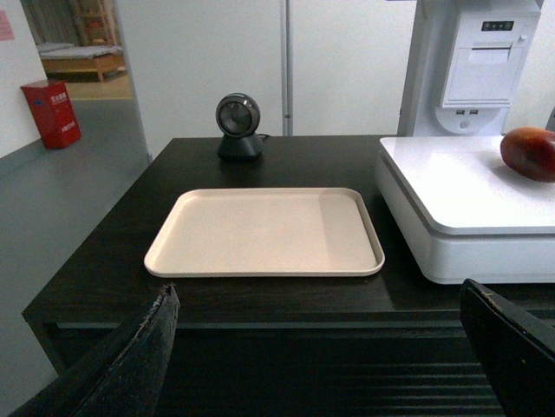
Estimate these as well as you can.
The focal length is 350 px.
**Is the separation between the beige tray and the tool tip below 0.5 metres?
A) No
B) Yes**
B)

